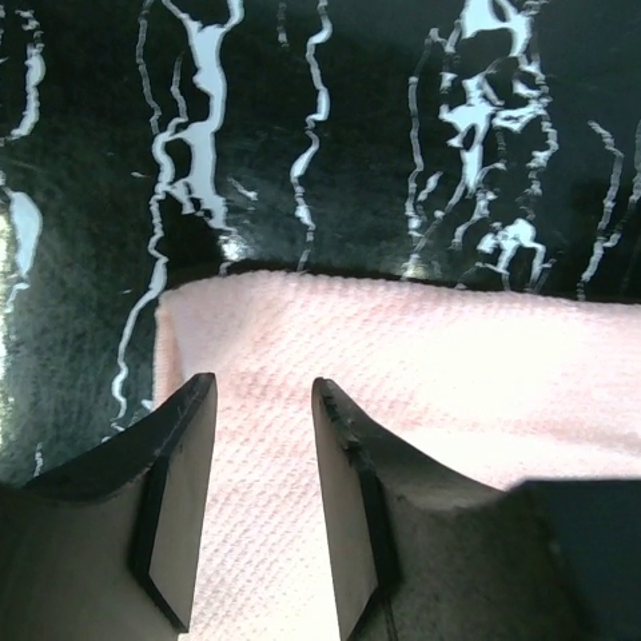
the pink towel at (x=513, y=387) left/right of gripper ... Right
forward reach from the fingertips to the pink towel ... 4 centimeters
